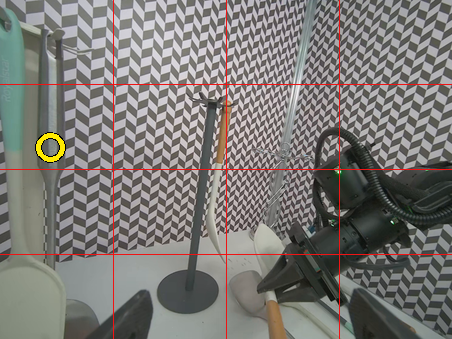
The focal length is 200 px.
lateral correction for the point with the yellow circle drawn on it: Left
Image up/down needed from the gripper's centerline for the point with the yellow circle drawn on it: Up
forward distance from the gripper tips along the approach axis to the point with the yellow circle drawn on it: 6 inches
